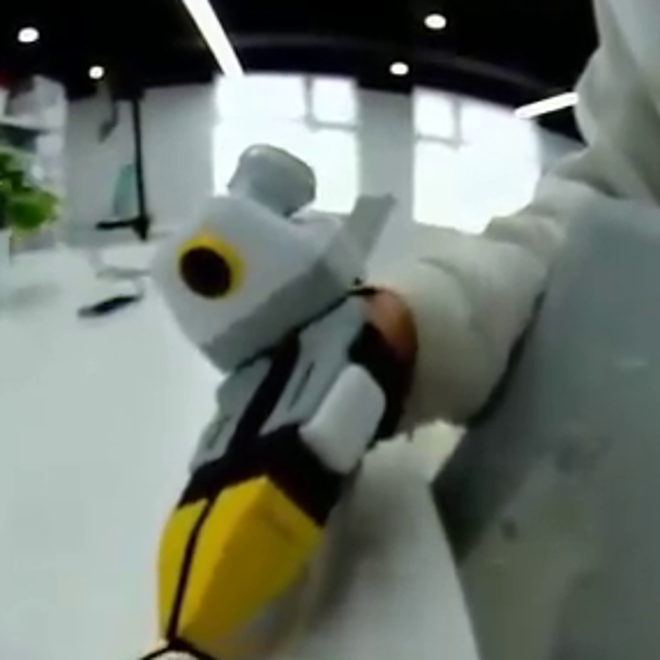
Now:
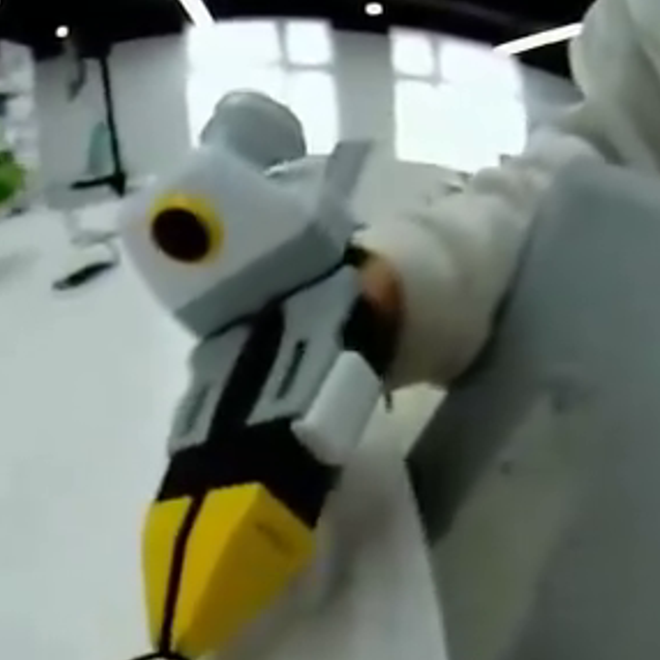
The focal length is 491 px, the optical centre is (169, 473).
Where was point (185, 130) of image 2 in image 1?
[209, 179]
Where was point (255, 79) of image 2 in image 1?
[279, 135]
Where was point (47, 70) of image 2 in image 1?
[79, 109]
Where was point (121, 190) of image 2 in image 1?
[144, 234]
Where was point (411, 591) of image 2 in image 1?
[438, 602]
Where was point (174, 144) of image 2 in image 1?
[197, 192]
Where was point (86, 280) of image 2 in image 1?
[112, 310]
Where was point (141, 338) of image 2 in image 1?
[166, 366]
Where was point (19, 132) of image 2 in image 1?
[47, 170]
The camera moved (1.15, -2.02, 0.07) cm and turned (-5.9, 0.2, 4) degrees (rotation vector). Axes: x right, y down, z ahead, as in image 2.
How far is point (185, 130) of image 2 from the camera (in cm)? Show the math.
Same point in image 1: (209, 179)
Lens distortion: too large to triangulate
Estimated depth ≈ 411.0 cm
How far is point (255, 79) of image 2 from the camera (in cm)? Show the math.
Same point in image 1: (279, 135)
Lens distortion: too large to triangulate
Estimated depth ≈ 367.0 cm
